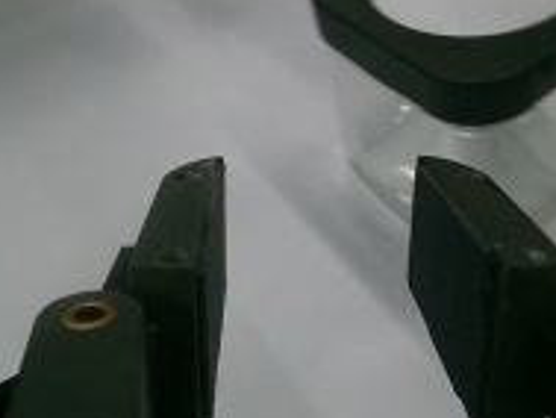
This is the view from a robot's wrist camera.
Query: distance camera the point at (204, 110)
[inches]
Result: ~11 in
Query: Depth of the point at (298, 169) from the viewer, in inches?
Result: ~10 in
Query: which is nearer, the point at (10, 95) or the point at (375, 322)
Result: the point at (375, 322)
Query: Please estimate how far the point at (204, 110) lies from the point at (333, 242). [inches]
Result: ~4 in
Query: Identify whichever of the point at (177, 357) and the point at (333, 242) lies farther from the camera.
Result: the point at (333, 242)
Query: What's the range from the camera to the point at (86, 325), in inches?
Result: ~3 in
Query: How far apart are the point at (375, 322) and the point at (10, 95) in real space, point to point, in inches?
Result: ~8 in
